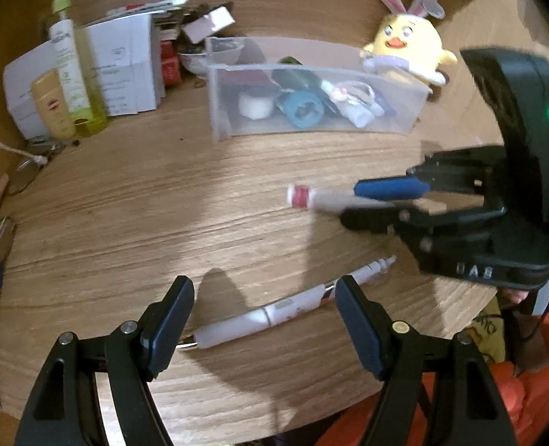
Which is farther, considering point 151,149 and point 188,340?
point 151,149

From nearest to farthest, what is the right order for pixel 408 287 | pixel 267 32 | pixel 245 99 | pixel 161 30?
pixel 408 287 < pixel 245 99 < pixel 161 30 < pixel 267 32

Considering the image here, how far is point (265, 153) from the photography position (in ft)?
0.696

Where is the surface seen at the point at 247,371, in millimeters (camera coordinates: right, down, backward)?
(-13, 77, -107)

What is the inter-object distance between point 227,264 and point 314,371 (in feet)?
0.270

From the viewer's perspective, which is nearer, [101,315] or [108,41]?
[101,315]

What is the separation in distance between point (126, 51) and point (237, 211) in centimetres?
23.5

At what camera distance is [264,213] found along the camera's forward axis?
17.1cm

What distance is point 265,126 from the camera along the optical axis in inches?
8.69

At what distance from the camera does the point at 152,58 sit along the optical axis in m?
0.205

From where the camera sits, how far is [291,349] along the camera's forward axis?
0.116m

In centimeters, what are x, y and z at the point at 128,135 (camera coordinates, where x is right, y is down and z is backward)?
(-16.5, -9.8, -22.0)

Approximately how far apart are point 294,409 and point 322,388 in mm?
19

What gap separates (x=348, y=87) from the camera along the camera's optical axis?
199 mm

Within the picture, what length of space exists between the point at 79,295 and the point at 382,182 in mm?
232

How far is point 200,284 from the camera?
0.134m

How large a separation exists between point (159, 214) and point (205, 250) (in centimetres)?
4.9

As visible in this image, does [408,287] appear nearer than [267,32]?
Yes

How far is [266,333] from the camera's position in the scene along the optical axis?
0.120 meters

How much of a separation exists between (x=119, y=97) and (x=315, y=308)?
31.6 centimetres

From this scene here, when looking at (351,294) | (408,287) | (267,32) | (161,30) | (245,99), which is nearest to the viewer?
(351,294)

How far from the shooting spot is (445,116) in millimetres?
359

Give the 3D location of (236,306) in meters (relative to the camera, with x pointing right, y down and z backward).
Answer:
(-0.021, 0.047, -0.129)
